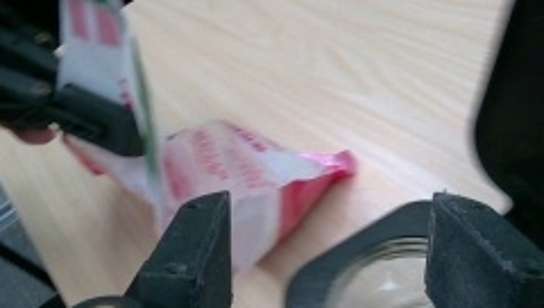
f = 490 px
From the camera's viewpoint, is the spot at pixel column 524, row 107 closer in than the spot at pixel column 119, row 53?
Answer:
Yep
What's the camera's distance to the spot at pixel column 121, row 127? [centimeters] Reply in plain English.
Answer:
Along the camera's viewing axis, the spot at pixel column 121, row 127 is 21.5 centimeters out.
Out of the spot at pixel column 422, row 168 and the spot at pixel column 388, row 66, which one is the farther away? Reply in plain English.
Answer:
When the spot at pixel column 422, row 168 and the spot at pixel column 388, row 66 are compared by camera distance, the farther is the spot at pixel column 388, row 66.
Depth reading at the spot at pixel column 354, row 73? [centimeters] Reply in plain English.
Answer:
From the lens, the spot at pixel column 354, row 73 is about 36.5 centimeters away.
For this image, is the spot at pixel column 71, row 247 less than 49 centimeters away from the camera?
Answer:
Yep
